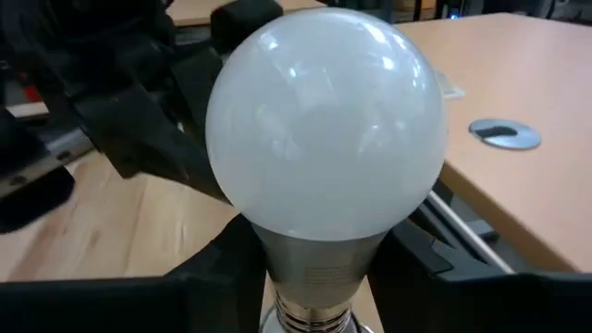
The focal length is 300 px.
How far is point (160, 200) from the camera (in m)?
0.30
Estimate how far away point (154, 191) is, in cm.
31.9
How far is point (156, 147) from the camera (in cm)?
13.7
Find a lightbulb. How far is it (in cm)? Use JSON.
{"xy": [326, 121], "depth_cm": 5.5}
